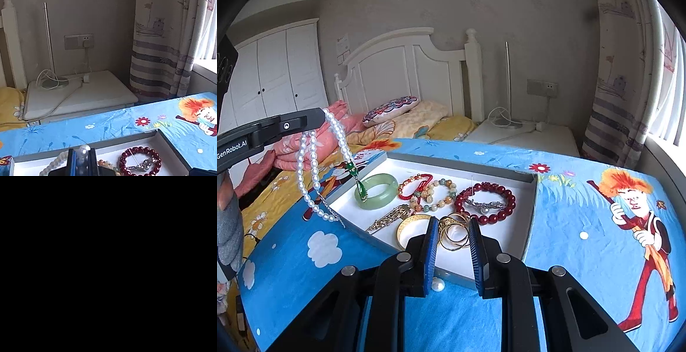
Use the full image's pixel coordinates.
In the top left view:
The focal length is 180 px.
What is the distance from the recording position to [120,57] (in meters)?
1.213

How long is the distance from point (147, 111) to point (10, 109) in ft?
2.095

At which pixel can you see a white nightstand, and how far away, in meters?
[83,95], 0.880 meters

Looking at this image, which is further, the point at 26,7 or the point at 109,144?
the point at 26,7

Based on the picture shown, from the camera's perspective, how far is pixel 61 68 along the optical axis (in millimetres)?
1100

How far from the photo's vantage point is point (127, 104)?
2.863 feet

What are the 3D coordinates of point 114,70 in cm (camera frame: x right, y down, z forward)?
(4.4, -11.8, 123.2)

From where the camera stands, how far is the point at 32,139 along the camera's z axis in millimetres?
370

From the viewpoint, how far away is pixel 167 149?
12.96 inches

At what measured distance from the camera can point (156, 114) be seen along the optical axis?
1.536 ft

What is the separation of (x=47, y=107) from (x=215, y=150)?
674 millimetres

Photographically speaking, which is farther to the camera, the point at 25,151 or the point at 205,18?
the point at 205,18

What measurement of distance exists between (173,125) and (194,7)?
45.8cm

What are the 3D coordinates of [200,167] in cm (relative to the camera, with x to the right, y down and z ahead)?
(18.6, 14.6, 30.4)

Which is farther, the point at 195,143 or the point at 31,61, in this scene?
the point at 31,61

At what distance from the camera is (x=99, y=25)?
108.5 cm

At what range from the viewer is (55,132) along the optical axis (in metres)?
0.393

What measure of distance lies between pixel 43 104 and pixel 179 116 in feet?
1.955
